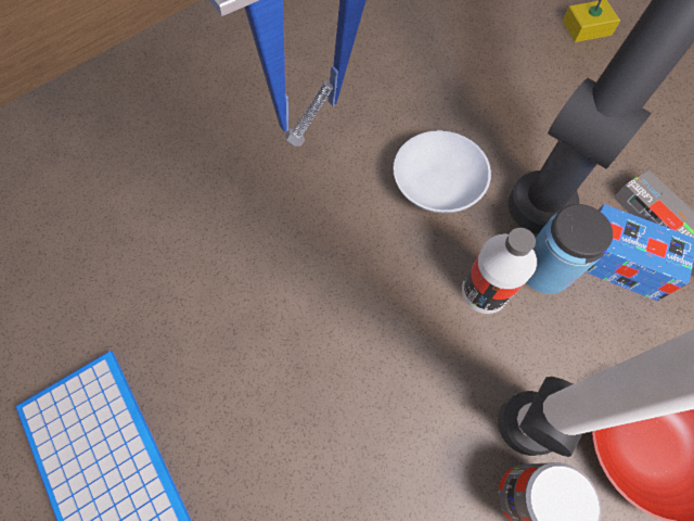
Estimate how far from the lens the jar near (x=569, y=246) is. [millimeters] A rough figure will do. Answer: 567 mm
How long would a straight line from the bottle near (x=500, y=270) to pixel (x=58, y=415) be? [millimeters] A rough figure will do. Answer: 578 mm
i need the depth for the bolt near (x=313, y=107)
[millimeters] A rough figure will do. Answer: 339 mm
